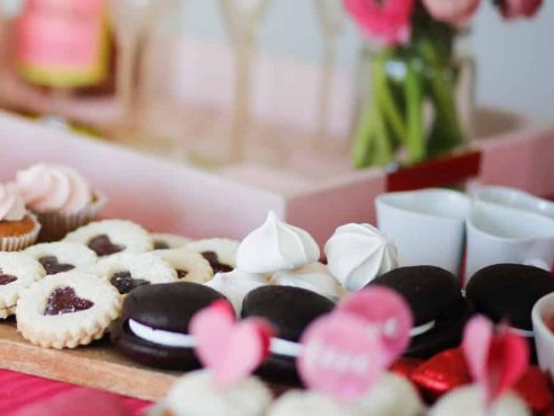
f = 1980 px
The glass vase is how far from the camera?
=> 118.4cm from the camera.
Of pixel [373, 93] and pixel [346, 342], which sits deeper in the scene?
=> Pixel [373, 93] is the farther one.
What's the distance from my viewpoint to pixel [493, 215]?
=> Looks like 100.5cm.
Give me the range from the camera to pixel [79, 9].
=> Around 135.1cm.
